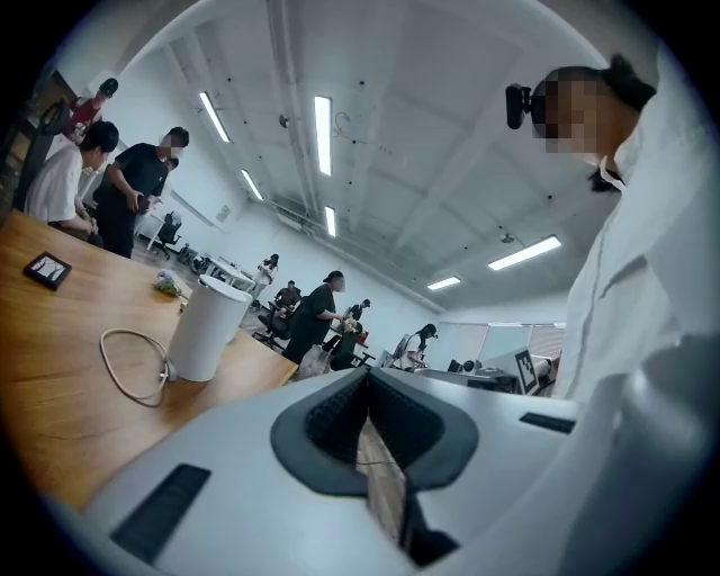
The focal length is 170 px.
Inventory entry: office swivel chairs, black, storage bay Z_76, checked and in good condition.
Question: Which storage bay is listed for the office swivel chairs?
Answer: The office swivel chairs are listed in storage bay Z_76.

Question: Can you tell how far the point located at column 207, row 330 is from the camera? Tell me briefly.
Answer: About 0.30 m from the camera.

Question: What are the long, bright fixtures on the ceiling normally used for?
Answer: They are used to light up the room.

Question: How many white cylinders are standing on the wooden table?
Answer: There is one white cylinder on the table.

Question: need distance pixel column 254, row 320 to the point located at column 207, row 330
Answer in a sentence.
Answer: The distance is about 3.91 m.

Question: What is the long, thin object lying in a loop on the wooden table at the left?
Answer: A pale cable

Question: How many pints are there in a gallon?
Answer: Eight pints

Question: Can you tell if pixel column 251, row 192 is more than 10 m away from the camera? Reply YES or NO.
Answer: NO

